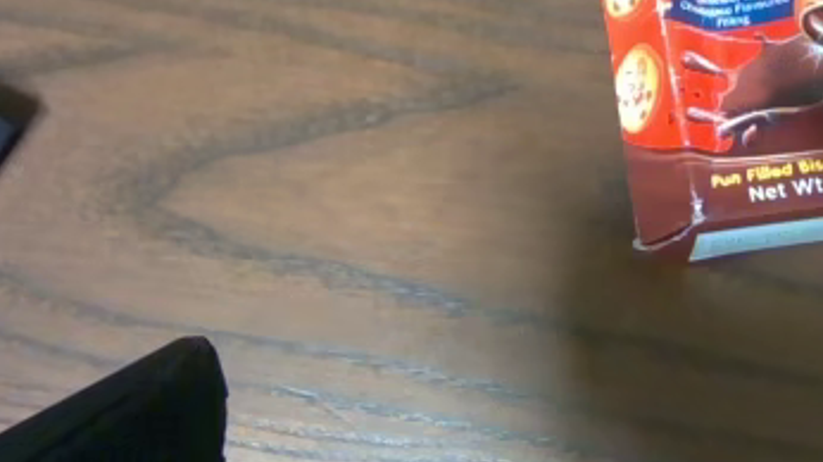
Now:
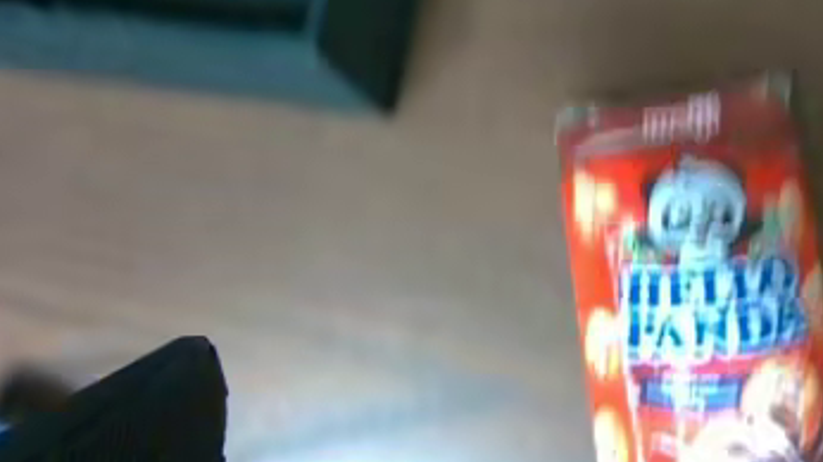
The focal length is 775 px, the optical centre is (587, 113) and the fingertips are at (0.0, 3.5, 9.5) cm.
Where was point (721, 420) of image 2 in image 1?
[771, 32]
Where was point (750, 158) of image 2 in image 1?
out of view
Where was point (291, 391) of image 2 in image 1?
[269, 87]
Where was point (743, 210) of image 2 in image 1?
out of view
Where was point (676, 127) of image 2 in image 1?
out of view
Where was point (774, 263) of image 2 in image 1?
out of view
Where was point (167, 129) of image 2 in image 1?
out of view
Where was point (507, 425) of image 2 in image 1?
[512, 120]
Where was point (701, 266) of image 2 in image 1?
out of view
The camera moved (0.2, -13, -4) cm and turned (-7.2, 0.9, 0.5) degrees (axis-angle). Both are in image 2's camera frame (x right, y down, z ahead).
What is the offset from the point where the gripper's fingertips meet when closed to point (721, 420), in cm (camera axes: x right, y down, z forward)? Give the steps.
Same point in image 1: (771, 32)
Lens distortion: small
Without the rotation = (771, 32) rotated by (7.2, -0.9, -0.5) degrees = (761, -69)
Disparity in y = -69 - 420 = -489 px
Pixels from centre = -69 - 113 = -182 px
Depth = (focal length * move down - pixels from centre * move ahead) / disparity = (775 * (-13) - (-182) * (-4)) / (-489) = (-10075 - 728) / (-489) = -10803 / (-489) = 22.1 cm
Right of the camera = (x - centre x) * depth / focal length = (721 - 587) * 22.1 / 775 = 3.8 cm
Down from the camera = (y - centre y) * depth / focal length = (420 - 113) * 22.1 / 775 = 8.8 cm
Offset = (right, down, depth) - fingertips = (3.8, 8.8, 22.1) - (0.0, 3.5, 9.5) = (3.8, 5.3, 12.6) cm
Between the fingers? no
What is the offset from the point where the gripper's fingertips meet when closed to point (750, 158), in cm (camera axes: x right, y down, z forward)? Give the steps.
Same point in image 1: out of view, so can't triangulate
Depth by eye: about 23.6 cm
Right of the camera = (x - centre x) * depth / focal length = (750 - 587) * 23.6 / 775 = 5.0 cm
Down from the camera = (y - centre y) * depth / focal length = (158 - 113) * 23.6 / 775 = 1.4 cm
Offset = (right, down, depth) - fingertips = (5.0, 1.4, 23.6) - (0.0, 3.5, 9.5) = (5.0, -2.1, 14.1) cm
Between the fingers? no
